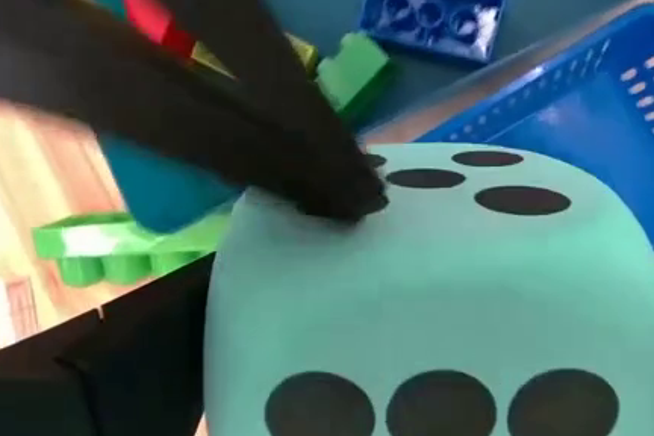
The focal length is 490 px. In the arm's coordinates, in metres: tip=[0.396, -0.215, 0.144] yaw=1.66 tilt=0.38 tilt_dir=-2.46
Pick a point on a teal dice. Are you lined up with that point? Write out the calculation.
Teal dice: at (401, 215)
Going straight down, the gripper lands at: (426, 270)
Error right in the image ≈ -0.001 m
Error up in the image ≈ 0.015 m
Image right, in the arm's axes = (cos(yaw), sin(yaw)) = (cos(1.66), sin(1.66)) = (-0.089, 0.996)
Image up, in the arm's axes = (-sin(yaw), cos(yaw)) = (-0.996, -0.089)
Move = error right * image right + error up * image up = -0.001 * (-0.089, 0.996) + 0.015 * (-0.996, -0.089) = (-0.015, -0.002) m
Target = tip + move = (0.396, -0.215) + (-0.015, -0.002) = (0.381, -0.217) m
Distance to move = sqrt((-0.015)^2 + (-0.002)^2) = 0.015 m
Lined up (within 0.02 m)? 0.015 < 0.02, so yes
